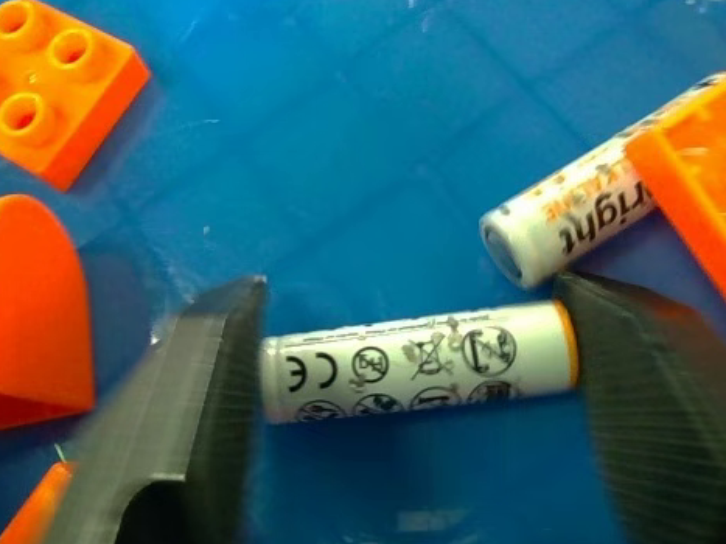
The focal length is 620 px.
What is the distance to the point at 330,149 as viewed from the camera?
0.123 m

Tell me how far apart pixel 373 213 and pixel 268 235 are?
21mm

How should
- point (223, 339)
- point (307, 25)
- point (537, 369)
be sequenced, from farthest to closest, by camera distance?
point (307, 25) → point (537, 369) → point (223, 339)

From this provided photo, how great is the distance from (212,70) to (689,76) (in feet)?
0.320

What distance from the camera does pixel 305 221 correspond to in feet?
0.390

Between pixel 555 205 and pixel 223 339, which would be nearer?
pixel 223 339

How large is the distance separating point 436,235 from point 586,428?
4.2 centimetres

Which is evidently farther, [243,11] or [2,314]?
[243,11]

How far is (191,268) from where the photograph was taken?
11.8 cm

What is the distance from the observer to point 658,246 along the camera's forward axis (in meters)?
0.114

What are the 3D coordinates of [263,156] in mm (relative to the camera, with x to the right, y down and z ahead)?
(-20, -24, 124)

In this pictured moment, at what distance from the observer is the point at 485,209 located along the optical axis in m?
0.118

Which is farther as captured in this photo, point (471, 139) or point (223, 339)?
point (471, 139)

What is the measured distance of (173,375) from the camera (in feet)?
0.230

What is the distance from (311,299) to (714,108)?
0.235ft

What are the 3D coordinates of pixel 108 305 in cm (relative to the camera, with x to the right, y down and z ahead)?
(-5.0, 0.7, 11.6)

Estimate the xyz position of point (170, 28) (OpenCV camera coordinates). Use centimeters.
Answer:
(-4.4, -5.6, 13.6)

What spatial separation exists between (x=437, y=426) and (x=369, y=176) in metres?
0.049

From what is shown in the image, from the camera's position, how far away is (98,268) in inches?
4.69

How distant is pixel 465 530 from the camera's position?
0.332ft

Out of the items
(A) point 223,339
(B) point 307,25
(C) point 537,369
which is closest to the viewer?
(A) point 223,339

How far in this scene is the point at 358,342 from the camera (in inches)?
3.87
